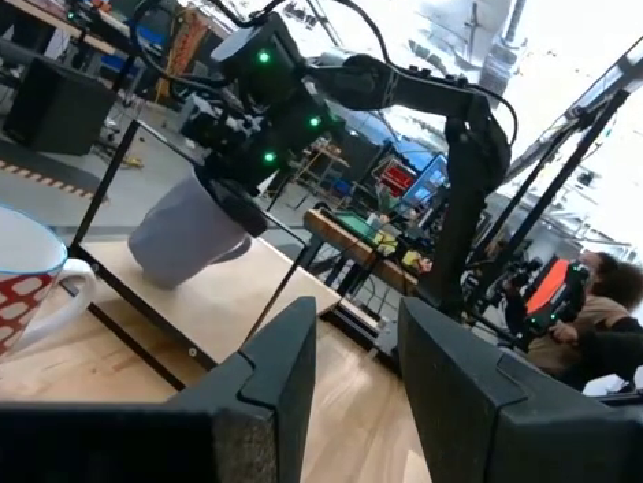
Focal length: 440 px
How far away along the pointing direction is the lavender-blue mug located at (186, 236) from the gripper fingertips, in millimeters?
About 287 mm, forward only.
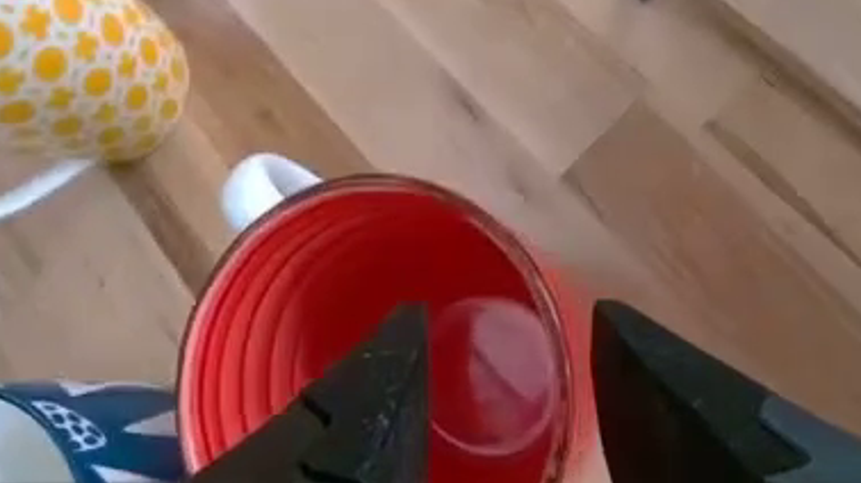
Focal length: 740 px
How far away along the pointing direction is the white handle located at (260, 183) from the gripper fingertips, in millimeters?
About 86 mm, forward only.
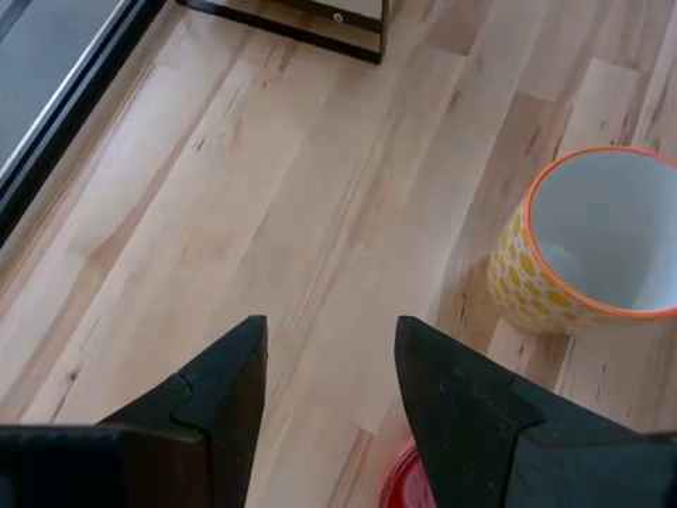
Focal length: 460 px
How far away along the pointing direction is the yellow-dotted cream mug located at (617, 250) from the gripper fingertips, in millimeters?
About 154 mm, forward only.
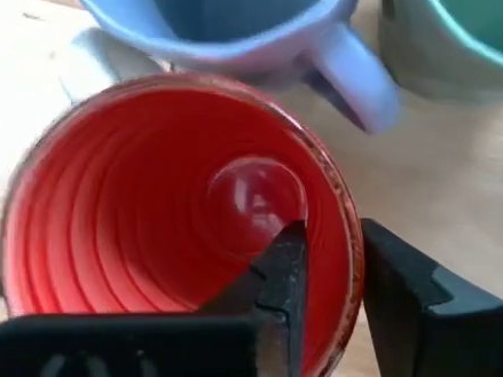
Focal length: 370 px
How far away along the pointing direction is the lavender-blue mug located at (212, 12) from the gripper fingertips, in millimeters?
About 107 mm, forward only.
